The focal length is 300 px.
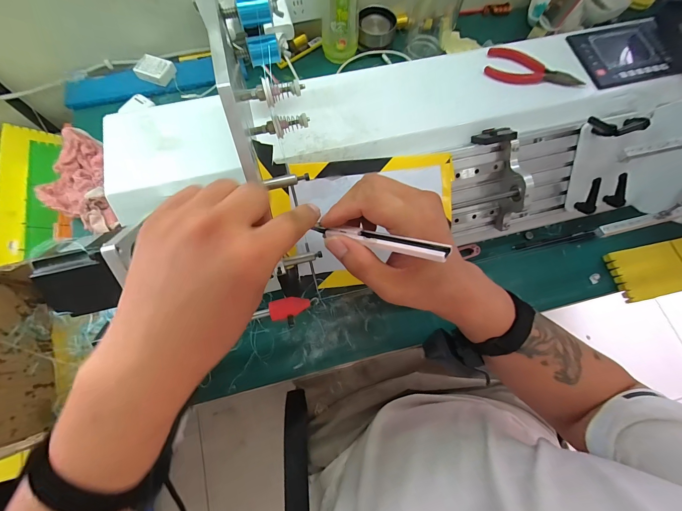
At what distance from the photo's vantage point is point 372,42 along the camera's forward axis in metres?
0.565

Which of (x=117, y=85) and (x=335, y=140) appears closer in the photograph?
(x=335, y=140)

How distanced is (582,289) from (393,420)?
0.343 m

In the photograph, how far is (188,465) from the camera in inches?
39.94

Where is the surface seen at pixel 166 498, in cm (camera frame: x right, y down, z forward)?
(-57.4, 79.9, 99.1)

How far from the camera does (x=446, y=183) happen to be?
348 millimetres

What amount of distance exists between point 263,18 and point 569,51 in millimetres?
389

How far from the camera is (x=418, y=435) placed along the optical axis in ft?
1.244

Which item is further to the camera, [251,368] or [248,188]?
[251,368]

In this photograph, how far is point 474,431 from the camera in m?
0.340

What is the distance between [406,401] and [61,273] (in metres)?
0.463

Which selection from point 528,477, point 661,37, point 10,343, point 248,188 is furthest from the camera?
point 661,37

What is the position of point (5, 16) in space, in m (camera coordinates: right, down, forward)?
(-0.584, -0.417, 0.525)

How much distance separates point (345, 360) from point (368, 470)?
0.127 metres

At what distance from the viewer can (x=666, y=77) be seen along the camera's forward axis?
0.388 meters

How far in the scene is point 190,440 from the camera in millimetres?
1039

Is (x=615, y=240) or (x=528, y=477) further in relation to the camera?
(x=615, y=240)

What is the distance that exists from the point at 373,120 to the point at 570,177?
27.8 centimetres

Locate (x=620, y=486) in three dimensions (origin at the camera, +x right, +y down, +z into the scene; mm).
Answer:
(202, 167, 218)

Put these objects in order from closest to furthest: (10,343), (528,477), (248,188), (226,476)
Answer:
(248,188), (528,477), (10,343), (226,476)

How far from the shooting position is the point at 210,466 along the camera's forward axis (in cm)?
102.6

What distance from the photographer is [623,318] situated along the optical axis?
124.9 cm

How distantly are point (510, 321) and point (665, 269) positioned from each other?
15.08 inches
